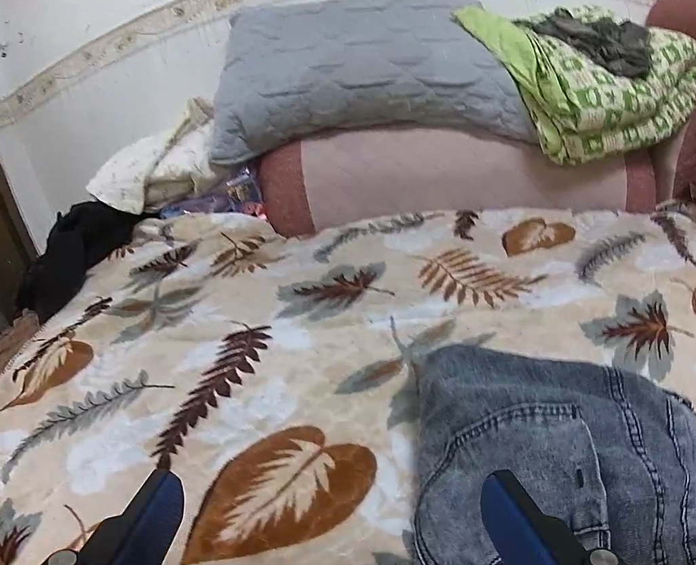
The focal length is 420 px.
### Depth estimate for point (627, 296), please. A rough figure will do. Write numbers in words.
four hundred forty-four millimetres

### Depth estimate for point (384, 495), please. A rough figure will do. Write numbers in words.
two hundred sixty-nine millimetres

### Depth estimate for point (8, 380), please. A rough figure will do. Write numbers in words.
four hundred sixty-seven millimetres

